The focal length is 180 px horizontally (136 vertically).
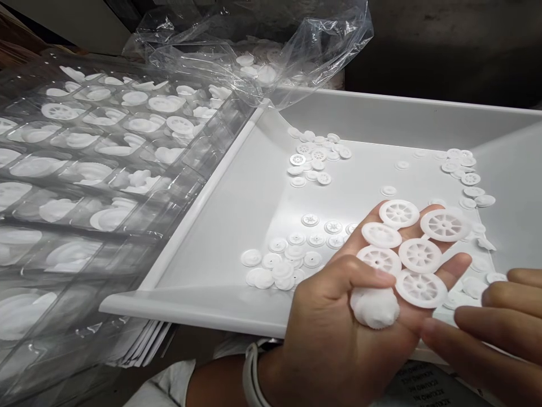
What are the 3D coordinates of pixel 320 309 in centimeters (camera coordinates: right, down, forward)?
(2.3, 6.6, 8.2)

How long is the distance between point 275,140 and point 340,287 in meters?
0.307

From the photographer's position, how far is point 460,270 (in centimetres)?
8.7

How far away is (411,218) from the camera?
112mm

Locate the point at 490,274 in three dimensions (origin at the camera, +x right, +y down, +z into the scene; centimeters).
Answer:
(29.3, 12.8, 18.0)

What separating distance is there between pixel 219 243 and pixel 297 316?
161 mm

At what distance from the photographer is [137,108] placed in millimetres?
284

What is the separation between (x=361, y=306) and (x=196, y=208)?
19.5 centimetres

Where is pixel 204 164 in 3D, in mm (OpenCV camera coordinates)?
(-77, -64, 250)

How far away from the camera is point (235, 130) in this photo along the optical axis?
277mm

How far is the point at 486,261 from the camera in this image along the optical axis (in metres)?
0.191

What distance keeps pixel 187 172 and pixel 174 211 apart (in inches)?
2.46

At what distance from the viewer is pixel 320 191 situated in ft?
0.963

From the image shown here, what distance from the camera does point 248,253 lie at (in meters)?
0.247

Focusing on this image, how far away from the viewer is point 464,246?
8.01 inches

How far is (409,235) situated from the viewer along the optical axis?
0.109 metres
